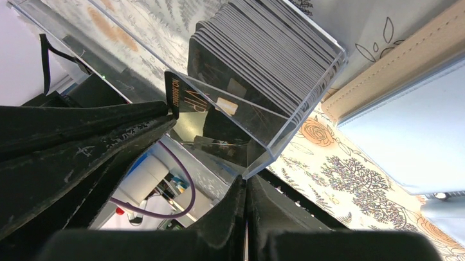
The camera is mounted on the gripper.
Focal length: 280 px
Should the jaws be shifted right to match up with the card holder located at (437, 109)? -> yes
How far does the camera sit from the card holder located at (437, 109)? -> That's 10.6 centimetres.
